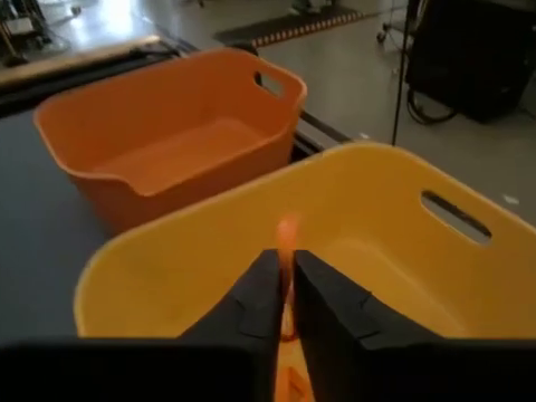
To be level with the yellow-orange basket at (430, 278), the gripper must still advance 106 mm.
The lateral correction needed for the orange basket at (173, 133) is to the left.
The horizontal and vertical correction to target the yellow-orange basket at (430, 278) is 104 mm right and 73 mm down.
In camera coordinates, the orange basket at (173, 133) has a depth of 387 mm.
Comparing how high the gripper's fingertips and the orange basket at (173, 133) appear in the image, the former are lower.
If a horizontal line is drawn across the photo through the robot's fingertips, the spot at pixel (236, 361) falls below it.
